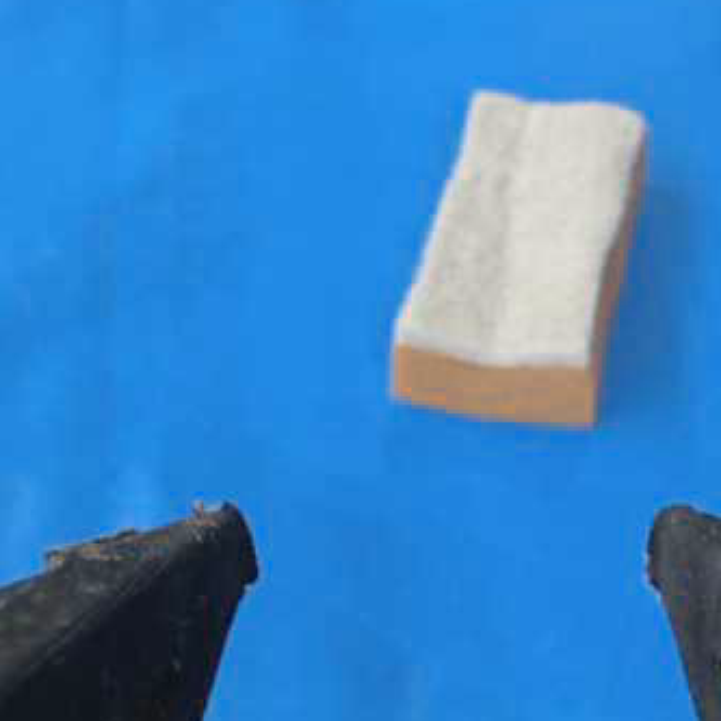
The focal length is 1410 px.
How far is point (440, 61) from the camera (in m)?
0.503
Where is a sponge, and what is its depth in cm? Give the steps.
Pixel: (503, 325)
Endpoints: (429, 238), (622, 276)
Size in pixels = √((622 - 429)² + (276 - 238)²) = 197 px
Actual size ≈ 5.8 cm
Depth = focal length × actual size / size in pixels = 1410 × 5.8 / 197 = 41.5 cm
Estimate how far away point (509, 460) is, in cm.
39.8
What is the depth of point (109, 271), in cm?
45.3
